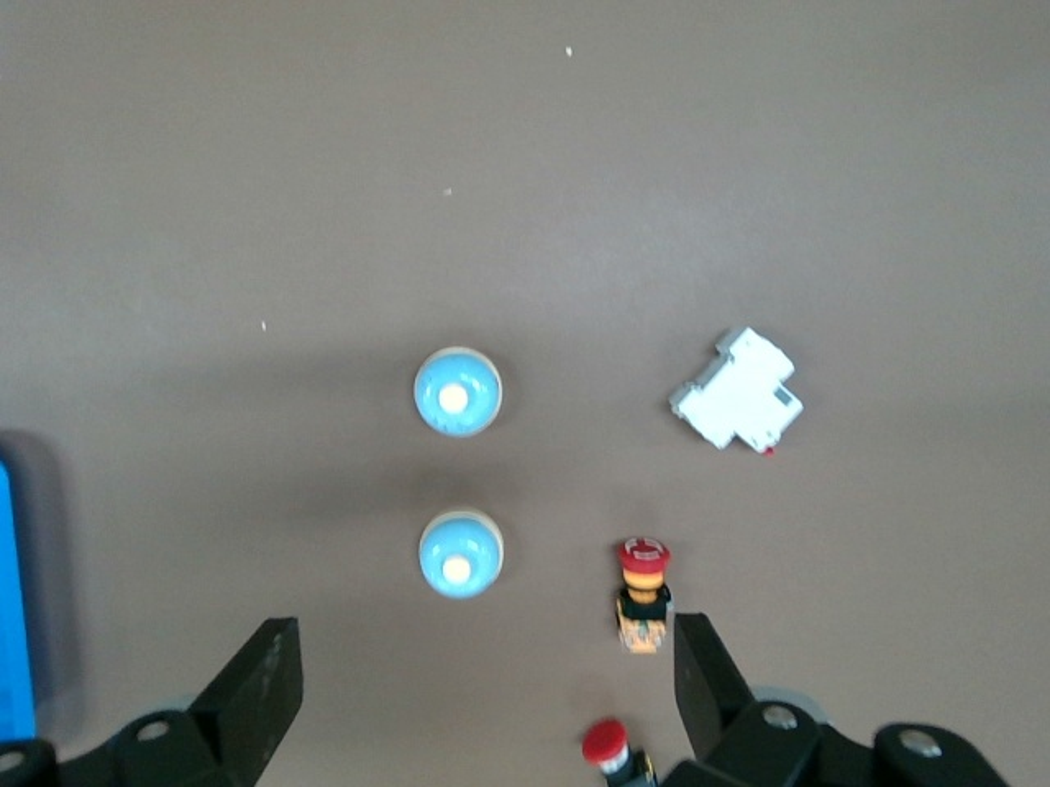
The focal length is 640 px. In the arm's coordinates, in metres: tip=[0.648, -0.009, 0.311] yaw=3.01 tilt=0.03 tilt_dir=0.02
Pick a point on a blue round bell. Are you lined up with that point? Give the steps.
Blue round bell: at (456, 381)
Where the gripper would land: (523, 425)
Gap right in the picture ≈ -0.043 m
Gap up in the picture ≈ 0.038 m
Picture right, in the arm's axes = (cos(yaw), sin(yaw)) = (cos(3.01), sin(3.01)) = (-0.991, 0.131)
Picture up, in the arm's axes = (-sin(yaw), cos(yaw)) = (-0.131, -0.991)
Move = gap right * picture right + gap up * picture up = -0.043 * (-0.991, 0.131) + 0.038 * (-0.131, -0.991) = (0.038, -0.043) m
Goal = tip + move = (0.648, -0.009) + (0.038, -0.043) = (0.686, -0.052) m
Length of the move = sqrt(0.038^2 + (-0.043)^2) = 0.057 m
Lined up (within 0.02 m)? 0.057 >= 0.02, so no
